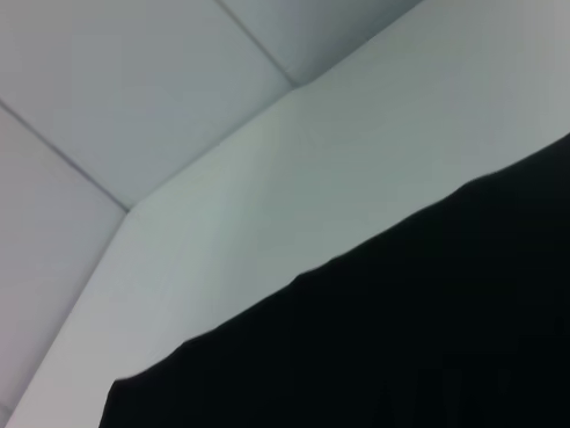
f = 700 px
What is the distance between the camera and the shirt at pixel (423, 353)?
about 425 millimetres
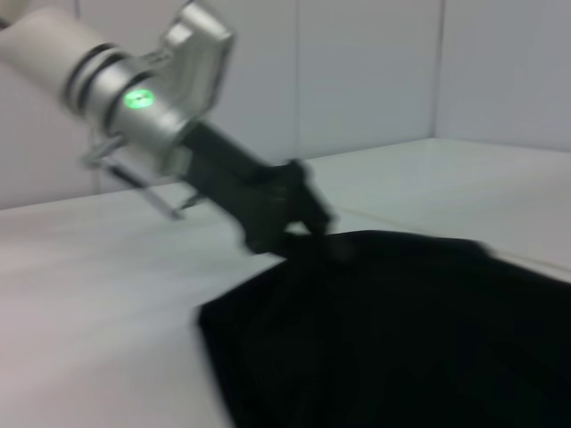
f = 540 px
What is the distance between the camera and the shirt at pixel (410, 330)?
about 376 millimetres
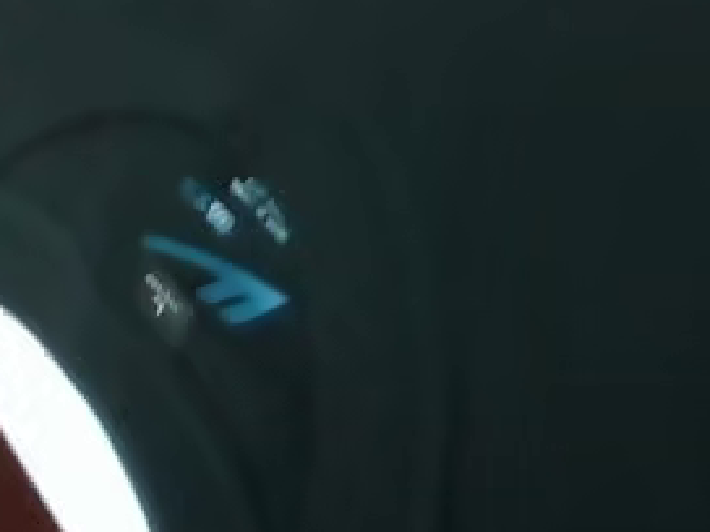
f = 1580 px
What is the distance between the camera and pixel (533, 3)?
about 290 millimetres
